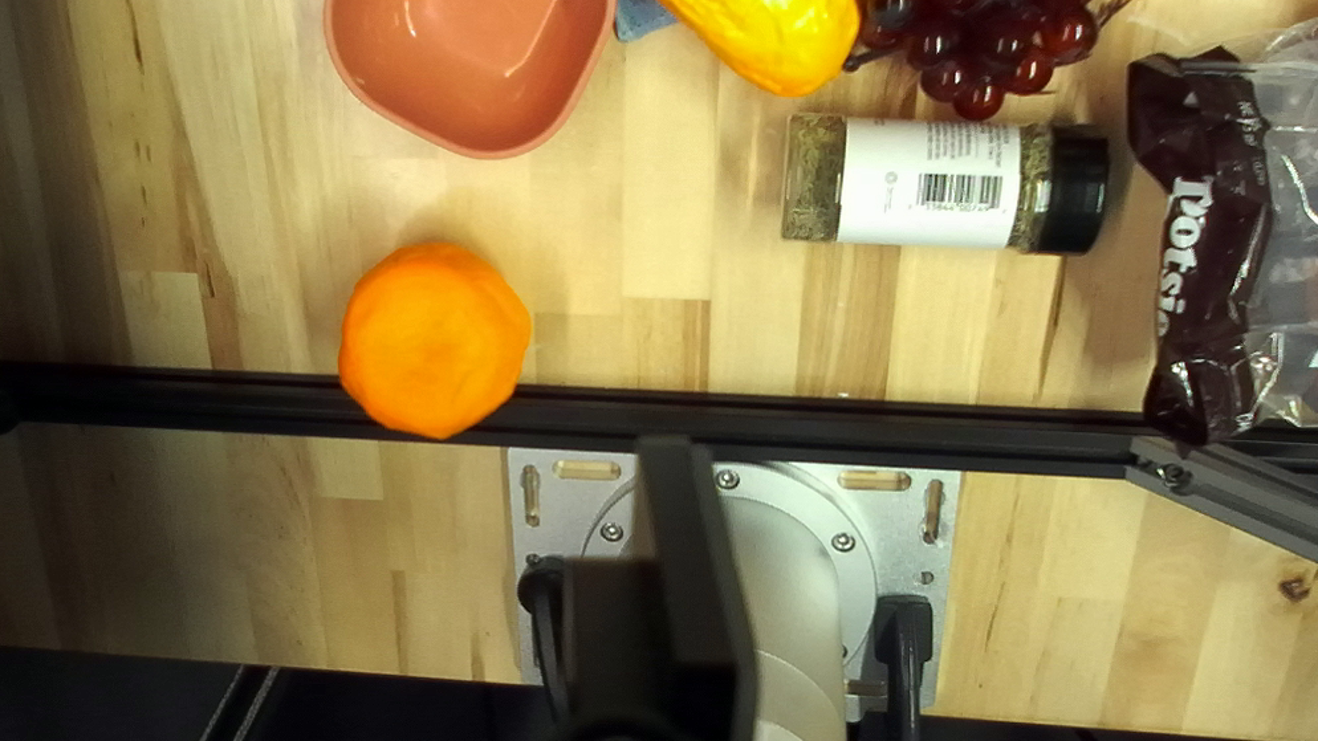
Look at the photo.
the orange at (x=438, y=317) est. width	71 millimetres
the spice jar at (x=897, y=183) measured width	41 millimetres
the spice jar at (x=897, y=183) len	106 millimetres
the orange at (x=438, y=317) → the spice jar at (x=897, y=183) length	168 millimetres
